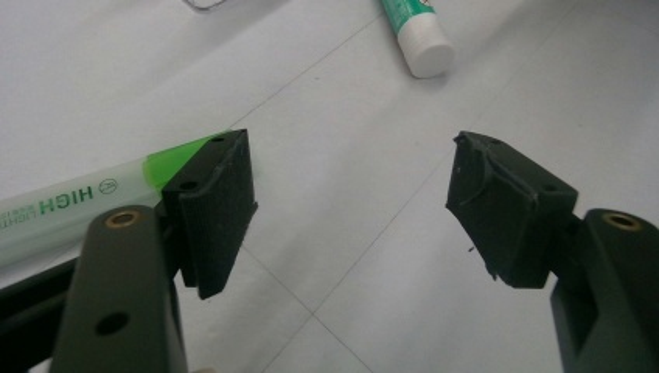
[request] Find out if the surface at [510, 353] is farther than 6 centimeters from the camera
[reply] Yes
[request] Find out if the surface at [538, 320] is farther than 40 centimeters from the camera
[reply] No
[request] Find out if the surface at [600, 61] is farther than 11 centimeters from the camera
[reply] Yes
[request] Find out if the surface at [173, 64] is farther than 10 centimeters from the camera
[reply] Yes
